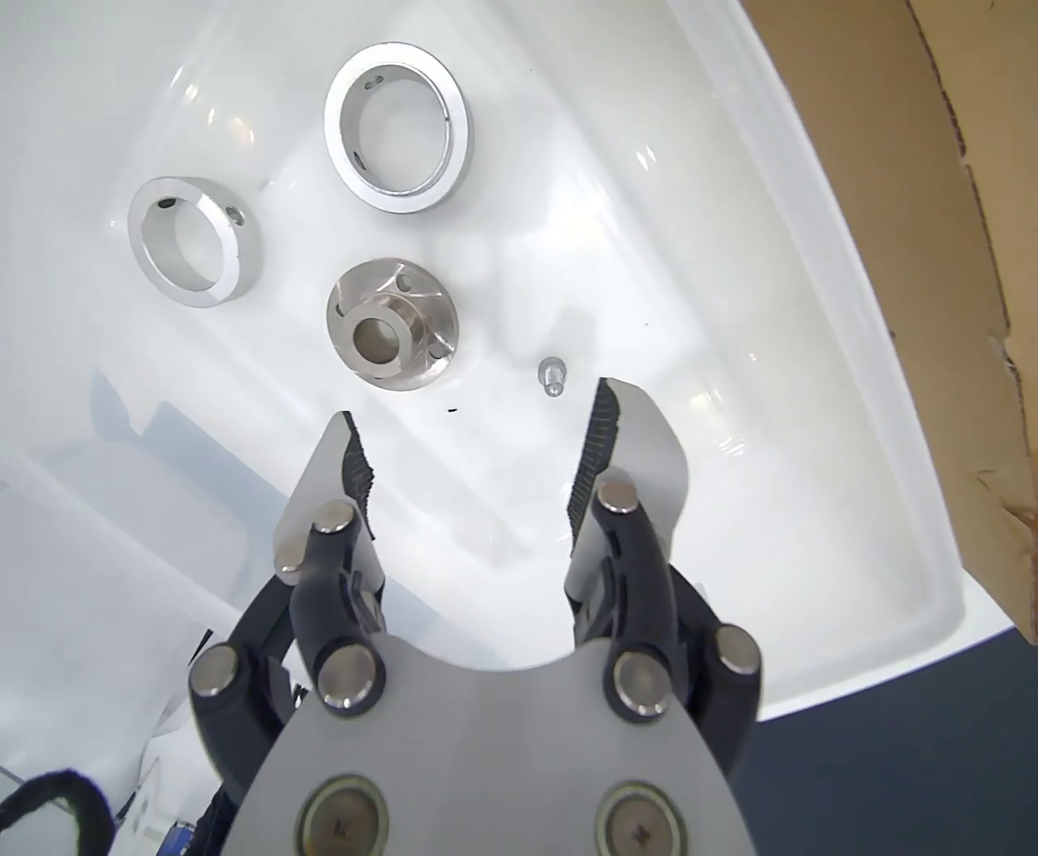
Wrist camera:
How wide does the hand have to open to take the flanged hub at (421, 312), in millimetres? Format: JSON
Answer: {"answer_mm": 55}
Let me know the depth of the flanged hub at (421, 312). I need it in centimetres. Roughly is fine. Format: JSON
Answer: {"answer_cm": 15}
